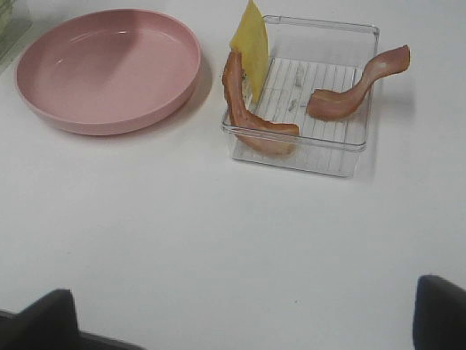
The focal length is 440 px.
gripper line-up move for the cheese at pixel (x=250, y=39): Right by 2 centimeters, then up by 6 centimeters.
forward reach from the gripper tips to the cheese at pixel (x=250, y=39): 38 centimeters.
